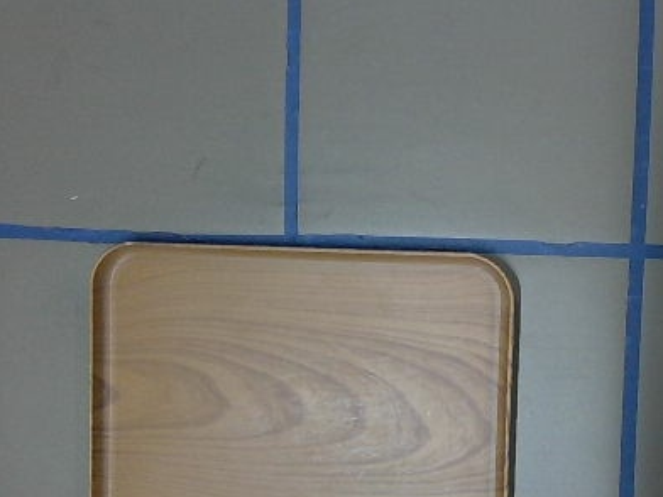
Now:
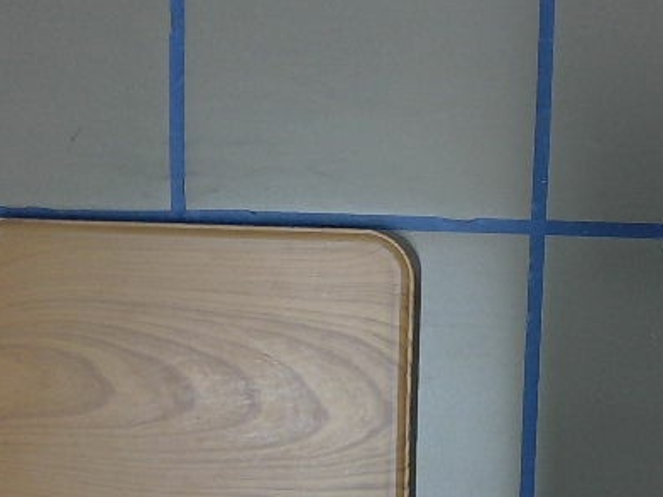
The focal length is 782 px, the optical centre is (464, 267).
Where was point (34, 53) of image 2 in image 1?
[164, 90]
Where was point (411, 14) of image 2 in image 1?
[513, 46]
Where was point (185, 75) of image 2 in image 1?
[299, 108]
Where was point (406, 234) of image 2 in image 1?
[506, 257]
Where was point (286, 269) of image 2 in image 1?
[391, 291]
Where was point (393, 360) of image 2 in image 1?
[492, 381]
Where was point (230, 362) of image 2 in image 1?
[337, 380]
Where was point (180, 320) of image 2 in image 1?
[291, 338]
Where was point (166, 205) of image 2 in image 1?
[280, 230]
